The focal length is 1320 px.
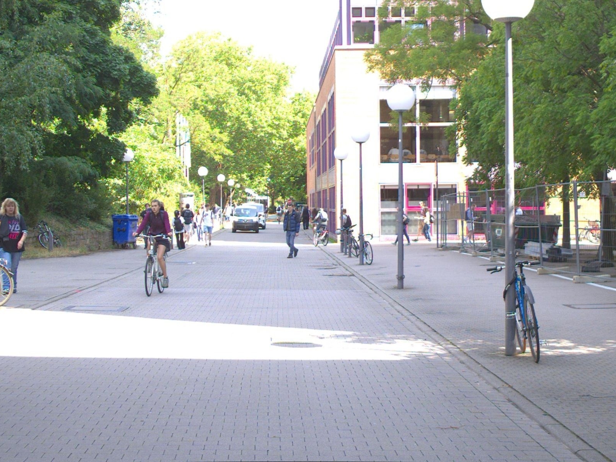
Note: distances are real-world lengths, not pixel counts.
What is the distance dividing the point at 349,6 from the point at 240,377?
52.0 meters

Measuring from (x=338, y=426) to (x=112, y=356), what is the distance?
4949 mm

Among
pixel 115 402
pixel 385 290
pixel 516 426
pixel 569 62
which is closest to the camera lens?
pixel 516 426

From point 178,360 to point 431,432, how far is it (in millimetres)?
4923

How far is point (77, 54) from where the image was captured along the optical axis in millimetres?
43079

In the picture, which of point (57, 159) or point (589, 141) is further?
point (57, 159)

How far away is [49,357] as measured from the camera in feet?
44.9

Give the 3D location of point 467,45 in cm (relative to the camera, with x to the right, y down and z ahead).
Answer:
(568, -658, 4709)

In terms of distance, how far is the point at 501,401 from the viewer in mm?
10962

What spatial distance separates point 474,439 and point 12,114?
28742mm

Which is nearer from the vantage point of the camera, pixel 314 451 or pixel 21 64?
pixel 314 451

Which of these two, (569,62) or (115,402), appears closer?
(115,402)

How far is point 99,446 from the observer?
8.74 metres

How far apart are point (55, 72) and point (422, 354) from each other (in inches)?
951

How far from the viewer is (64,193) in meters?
44.8

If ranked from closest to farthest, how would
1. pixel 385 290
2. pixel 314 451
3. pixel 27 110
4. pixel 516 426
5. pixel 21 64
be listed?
1. pixel 314 451
2. pixel 516 426
3. pixel 385 290
4. pixel 27 110
5. pixel 21 64

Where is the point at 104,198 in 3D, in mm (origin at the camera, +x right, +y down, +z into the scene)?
(-7874, -1261, 50945)

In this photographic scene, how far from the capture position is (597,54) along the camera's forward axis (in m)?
27.8

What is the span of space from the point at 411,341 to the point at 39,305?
7.34 metres

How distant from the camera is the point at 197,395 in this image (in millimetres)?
11183

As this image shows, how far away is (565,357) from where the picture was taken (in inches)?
545

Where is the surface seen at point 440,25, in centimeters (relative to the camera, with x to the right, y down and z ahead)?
(506, -780, 5039)

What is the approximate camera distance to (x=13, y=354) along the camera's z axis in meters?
14.0
